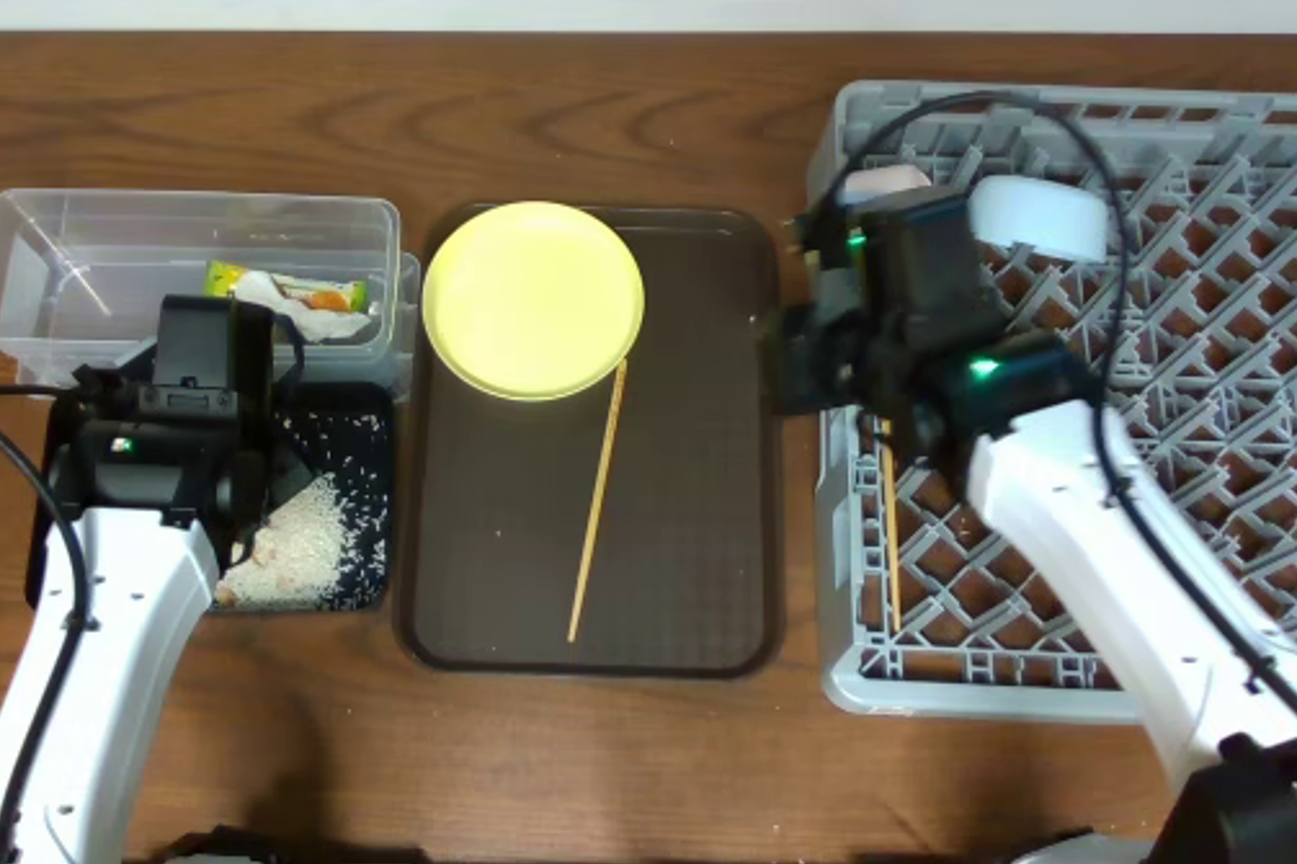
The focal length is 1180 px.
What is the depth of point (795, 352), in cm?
71.9
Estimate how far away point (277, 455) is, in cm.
72.6
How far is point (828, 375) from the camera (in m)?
0.712
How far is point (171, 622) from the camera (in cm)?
51.4
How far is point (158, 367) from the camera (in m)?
0.599
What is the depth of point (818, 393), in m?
0.730
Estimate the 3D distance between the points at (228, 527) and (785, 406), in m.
0.344
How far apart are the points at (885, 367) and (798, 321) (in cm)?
8.1
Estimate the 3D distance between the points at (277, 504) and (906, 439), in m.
0.375
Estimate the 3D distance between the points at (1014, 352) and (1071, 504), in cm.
9.5
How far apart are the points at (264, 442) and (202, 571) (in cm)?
20.2
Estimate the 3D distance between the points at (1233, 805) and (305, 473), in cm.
51.8
